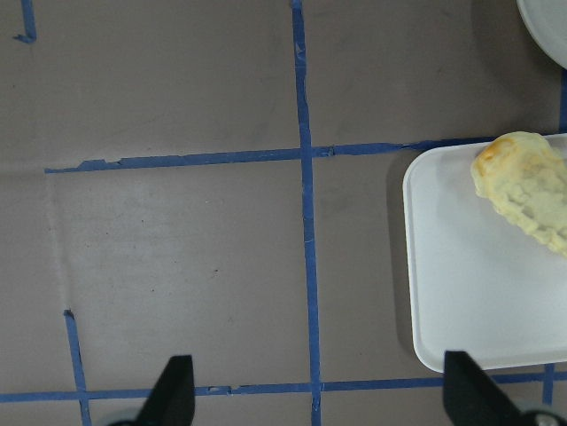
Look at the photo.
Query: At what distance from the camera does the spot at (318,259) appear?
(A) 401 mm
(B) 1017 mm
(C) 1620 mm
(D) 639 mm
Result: A
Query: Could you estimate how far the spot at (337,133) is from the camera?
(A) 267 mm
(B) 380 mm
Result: B
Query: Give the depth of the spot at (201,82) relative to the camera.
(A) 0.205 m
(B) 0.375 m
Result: B
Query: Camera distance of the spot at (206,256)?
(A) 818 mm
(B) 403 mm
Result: B
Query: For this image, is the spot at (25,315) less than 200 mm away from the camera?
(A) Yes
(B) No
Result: B
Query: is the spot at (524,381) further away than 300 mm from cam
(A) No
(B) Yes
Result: B
